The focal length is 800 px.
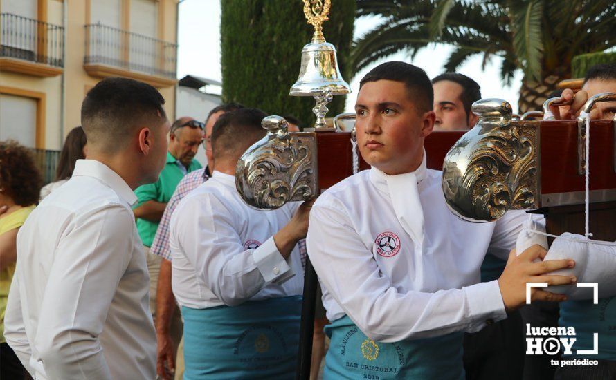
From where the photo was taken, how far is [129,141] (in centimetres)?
224

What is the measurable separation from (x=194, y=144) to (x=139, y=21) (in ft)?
48.3

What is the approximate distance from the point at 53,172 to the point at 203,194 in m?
14.9

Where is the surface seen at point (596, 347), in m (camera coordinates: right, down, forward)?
(0.76, 0.42, 2.10)

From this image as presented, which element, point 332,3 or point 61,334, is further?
point 332,3

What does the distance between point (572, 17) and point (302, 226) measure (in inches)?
288

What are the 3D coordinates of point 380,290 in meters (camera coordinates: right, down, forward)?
(0.19, 0.26, 2.07)

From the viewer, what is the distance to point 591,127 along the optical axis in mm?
1955

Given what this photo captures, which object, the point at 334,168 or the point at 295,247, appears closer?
the point at 334,168

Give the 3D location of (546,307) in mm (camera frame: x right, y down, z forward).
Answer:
(928, 460, 3107)

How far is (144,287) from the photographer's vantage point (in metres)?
2.16

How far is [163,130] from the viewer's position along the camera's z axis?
2.33 m

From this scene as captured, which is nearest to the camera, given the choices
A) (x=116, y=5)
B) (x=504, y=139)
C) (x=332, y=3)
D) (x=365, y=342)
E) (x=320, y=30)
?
(x=504, y=139)

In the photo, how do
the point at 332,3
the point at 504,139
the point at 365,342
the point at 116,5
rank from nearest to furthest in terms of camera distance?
the point at 504,139 → the point at 365,342 → the point at 332,3 → the point at 116,5

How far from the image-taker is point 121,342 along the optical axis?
209 centimetres

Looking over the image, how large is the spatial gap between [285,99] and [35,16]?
10.1 metres

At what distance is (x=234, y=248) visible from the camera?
2928mm

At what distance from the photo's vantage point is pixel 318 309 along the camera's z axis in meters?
4.50

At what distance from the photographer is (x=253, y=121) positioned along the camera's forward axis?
3.24m

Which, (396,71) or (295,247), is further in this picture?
(295,247)

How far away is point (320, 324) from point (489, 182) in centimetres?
295

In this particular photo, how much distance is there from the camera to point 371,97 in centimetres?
226

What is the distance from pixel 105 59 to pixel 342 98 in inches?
418
